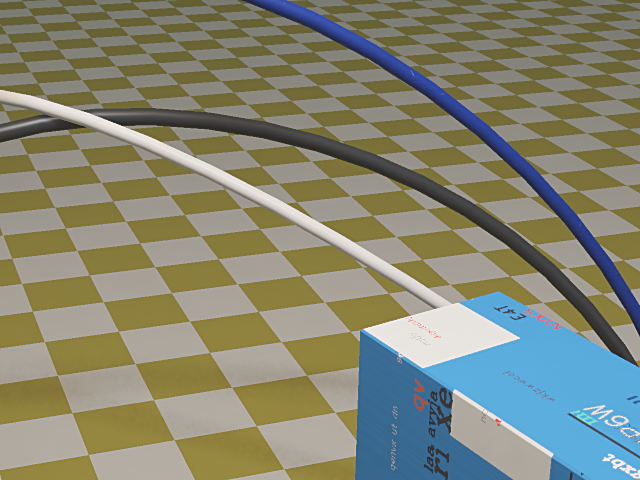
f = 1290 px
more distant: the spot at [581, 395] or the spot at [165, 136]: the spot at [165, 136]
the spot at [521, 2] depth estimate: 192.7 centimetres
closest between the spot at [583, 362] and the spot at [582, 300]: the spot at [583, 362]
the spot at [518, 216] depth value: 109.9 centimetres
